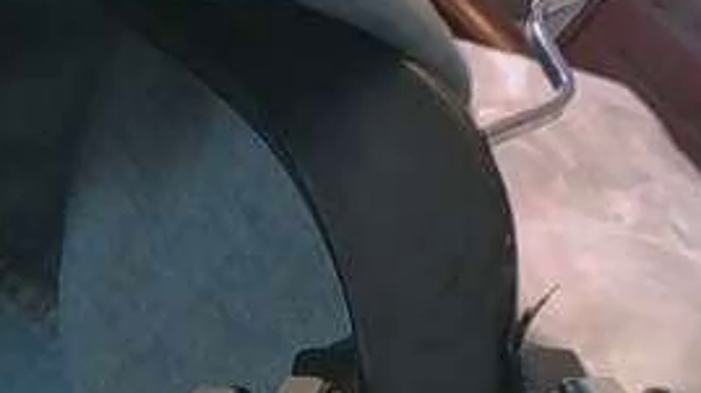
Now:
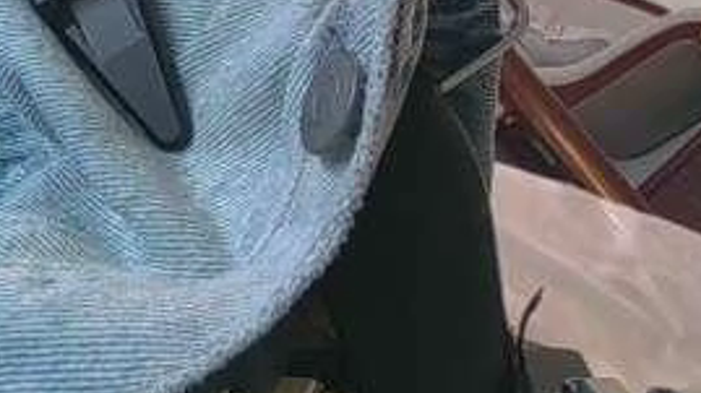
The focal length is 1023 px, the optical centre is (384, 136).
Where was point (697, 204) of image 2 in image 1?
[598, 51]
